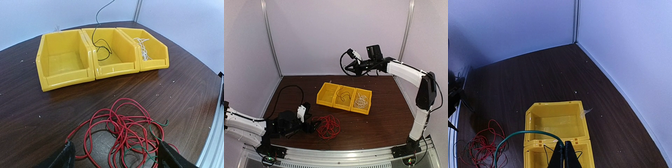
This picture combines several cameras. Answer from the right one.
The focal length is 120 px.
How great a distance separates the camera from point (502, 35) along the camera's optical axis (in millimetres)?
577

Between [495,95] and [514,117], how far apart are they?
0.149 meters

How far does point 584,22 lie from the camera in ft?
2.027

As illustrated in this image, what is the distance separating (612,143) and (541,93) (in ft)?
1.046

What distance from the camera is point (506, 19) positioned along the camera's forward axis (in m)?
0.525

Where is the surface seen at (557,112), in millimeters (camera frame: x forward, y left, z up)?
(370, 14, -92)

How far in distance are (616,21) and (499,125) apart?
0.593 m

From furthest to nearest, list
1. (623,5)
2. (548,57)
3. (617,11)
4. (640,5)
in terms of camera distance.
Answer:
(548,57), (617,11), (623,5), (640,5)

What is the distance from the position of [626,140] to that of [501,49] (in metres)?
0.766

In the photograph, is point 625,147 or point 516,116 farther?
point 516,116

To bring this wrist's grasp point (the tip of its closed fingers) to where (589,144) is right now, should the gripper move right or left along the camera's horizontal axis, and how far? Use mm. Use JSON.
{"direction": "right", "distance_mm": 66}

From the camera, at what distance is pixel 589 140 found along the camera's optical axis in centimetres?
26.5

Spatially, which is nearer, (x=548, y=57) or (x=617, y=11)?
(x=617, y=11)

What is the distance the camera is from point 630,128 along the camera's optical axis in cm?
35.5

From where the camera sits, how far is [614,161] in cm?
28.3

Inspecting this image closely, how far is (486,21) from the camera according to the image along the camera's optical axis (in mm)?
483

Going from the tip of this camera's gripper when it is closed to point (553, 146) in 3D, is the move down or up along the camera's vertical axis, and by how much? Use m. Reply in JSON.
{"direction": "down", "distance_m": 0.097}

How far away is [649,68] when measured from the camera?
326 millimetres

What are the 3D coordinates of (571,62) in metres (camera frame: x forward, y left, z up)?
(0.598, -0.049, 0.105)

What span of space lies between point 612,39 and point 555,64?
0.963 feet

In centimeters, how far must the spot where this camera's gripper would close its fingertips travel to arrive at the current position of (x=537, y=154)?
27.1

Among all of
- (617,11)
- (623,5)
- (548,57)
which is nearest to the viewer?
(623,5)

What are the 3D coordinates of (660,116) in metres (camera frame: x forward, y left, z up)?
(0.307, -0.348, -0.117)

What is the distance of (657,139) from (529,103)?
0.519m

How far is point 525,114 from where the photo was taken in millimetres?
399

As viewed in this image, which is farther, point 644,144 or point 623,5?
point 623,5

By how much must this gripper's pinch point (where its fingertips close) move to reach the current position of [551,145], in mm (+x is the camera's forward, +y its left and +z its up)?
(165, 25, -95)
